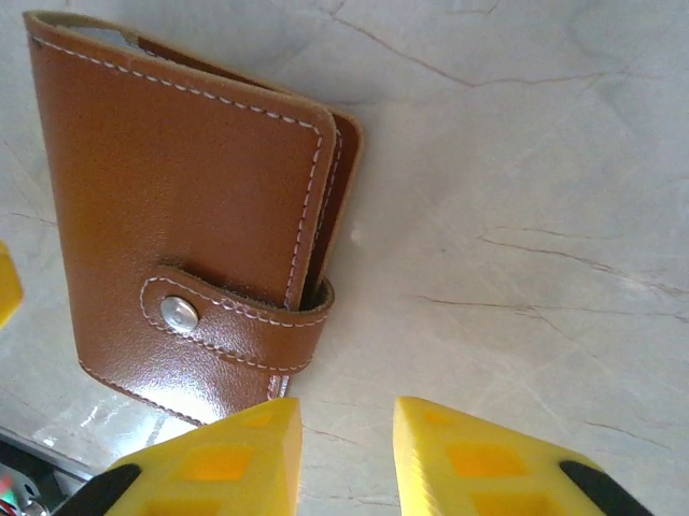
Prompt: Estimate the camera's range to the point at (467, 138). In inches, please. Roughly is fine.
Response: Roughly 3 inches from the viewpoint.

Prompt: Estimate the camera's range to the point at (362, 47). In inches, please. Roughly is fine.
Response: Roughly 3 inches from the viewpoint.

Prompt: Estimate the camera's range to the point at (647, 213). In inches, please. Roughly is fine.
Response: Roughly 3 inches from the viewpoint.

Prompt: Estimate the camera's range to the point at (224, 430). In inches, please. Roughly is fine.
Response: Roughly 3 inches from the viewpoint.

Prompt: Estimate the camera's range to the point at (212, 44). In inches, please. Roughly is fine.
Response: Roughly 4 inches from the viewpoint.

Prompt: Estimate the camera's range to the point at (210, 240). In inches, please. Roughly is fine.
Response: Roughly 4 inches from the viewpoint.

